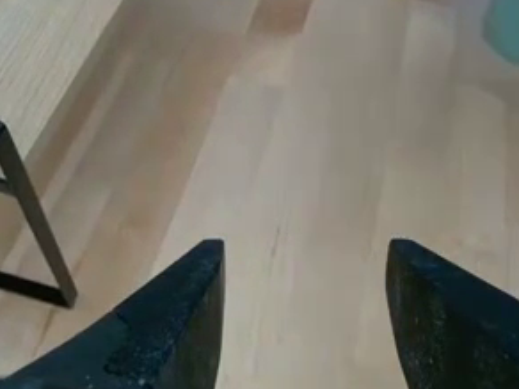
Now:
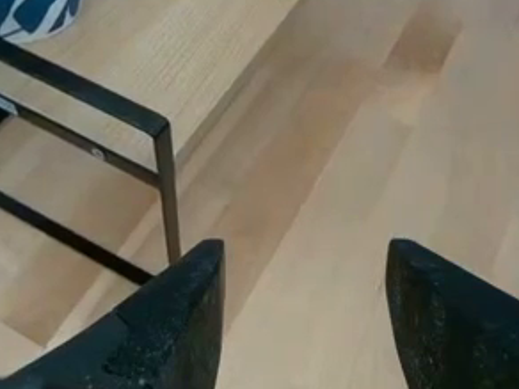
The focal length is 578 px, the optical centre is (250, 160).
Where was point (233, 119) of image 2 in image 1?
[103, 109]
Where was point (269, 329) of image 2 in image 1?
hidden
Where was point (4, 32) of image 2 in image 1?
out of view
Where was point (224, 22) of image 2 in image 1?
[61, 10]
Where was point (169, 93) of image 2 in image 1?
[8, 95]
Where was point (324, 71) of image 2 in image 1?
[189, 46]
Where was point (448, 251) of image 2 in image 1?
[334, 201]
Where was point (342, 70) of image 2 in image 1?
[207, 41]
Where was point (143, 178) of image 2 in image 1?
out of view
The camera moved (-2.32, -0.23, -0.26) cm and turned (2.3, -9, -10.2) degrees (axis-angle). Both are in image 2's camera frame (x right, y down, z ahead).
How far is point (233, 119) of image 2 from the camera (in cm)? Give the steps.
Match in image 1: (103, 109)
Lens distortion: small
Without the rotation = (103, 109) rotated by (-2.3, 9, 10.2) degrees = (205, 117)
Shift in x = 205 - 233 = -28 px
Pixels from centre = 205 - 250 = -45 px
Depth = (focal length * move right - pixels from centre * move ahead) / shift = (578 * (-2.32) - (-45) * (-0.26)) / (-28) = (-1340.96 - 11.7) / (-28) = -1352.66 / (-28) = 48.3 cm
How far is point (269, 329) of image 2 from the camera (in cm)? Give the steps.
Match in image 1: hidden, so can't triangulate
Estimated depth ~ 37.6 cm
